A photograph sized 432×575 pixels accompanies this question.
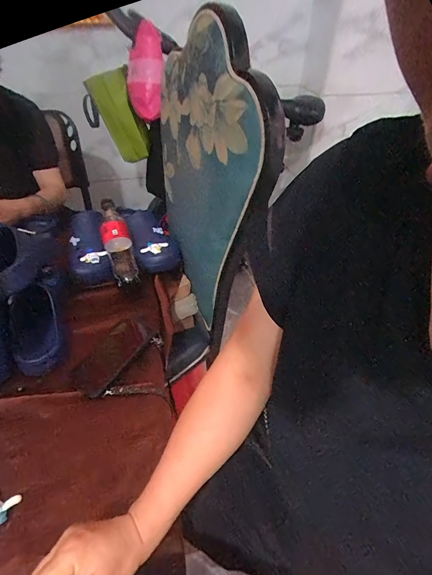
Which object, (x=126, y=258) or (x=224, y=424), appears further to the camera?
(x=126, y=258)

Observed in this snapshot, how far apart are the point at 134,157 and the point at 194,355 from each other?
1.056 meters

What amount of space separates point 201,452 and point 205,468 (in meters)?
0.021

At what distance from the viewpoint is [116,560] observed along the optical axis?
1.065 feet

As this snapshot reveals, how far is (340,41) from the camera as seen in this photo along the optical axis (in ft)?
4.444

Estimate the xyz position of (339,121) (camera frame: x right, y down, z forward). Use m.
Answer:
(0.562, -0.758, 1.514)

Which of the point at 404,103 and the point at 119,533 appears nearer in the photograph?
the point at 119,533

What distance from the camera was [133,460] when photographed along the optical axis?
1.591 feet

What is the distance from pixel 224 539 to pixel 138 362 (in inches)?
11.81

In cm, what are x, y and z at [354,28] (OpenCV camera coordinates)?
(56.4, -105.8, 135.3)

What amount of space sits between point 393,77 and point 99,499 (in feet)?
6.112

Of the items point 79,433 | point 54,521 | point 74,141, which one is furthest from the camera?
point 74,141

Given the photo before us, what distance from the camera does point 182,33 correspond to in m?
0.995

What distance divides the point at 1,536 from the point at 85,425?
15.2cm

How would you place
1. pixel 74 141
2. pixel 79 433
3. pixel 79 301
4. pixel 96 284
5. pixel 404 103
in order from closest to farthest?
pixel 79 433, pixel 79 301, pixel 96 284, pixel 74 141, pixel 404 103

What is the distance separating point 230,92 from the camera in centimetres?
50.8

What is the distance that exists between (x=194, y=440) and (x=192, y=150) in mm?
531

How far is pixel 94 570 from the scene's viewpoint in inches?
12.34

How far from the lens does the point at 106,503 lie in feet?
1.476

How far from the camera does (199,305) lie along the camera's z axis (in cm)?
85.7

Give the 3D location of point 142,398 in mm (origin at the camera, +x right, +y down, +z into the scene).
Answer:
(-121, 183, 549)

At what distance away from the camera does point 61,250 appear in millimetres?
720

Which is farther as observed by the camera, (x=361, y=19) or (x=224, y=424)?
(x=361, y=19)
